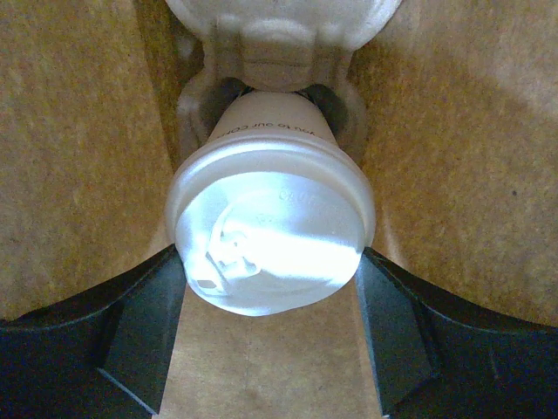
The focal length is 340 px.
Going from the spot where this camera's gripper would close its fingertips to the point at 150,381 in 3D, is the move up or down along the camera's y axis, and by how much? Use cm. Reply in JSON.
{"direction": "down", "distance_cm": 3.4}

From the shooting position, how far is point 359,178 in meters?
0.12

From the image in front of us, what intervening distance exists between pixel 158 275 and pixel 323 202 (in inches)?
2.32

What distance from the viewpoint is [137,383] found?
94 millimetres

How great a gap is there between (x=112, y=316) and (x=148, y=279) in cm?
2.3

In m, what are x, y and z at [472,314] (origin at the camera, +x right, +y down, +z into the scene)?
(0.043, 0.023, 0.075)

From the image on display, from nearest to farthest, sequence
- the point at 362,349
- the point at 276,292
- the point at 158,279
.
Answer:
the point at 158,279 → the point at 276,292 → the point at 362,349

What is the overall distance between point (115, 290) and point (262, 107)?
10.6 cm

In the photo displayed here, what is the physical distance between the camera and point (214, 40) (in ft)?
0.64

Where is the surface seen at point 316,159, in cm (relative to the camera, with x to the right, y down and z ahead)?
(1.3, -1.6, 11.4)

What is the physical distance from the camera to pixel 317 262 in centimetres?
12.7

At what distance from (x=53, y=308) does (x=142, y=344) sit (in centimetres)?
2.8

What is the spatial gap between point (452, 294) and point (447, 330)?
2.4 centimetres

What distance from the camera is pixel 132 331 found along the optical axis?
0.09 metres

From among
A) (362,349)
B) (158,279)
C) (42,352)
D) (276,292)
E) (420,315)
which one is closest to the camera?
(42,352)

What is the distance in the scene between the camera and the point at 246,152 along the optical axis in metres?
0.11

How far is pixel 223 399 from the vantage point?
16.3 cm

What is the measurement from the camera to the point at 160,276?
11.2 cm

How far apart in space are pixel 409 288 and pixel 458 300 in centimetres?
1.2

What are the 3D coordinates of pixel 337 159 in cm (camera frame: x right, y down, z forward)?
(2.1, -1.7, 11.8)

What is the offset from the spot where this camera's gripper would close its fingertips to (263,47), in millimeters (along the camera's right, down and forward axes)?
(-5, -111, 46)

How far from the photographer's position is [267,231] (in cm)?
11.8

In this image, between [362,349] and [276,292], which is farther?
[362,349]

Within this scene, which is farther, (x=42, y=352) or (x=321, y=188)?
(x=321, y=188)

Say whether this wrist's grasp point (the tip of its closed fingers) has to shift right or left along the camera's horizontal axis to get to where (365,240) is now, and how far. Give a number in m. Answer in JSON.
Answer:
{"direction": "right", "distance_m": 0.037}

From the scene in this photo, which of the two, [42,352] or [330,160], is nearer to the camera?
[42,352]

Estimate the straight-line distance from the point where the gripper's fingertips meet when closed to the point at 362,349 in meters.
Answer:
0.08
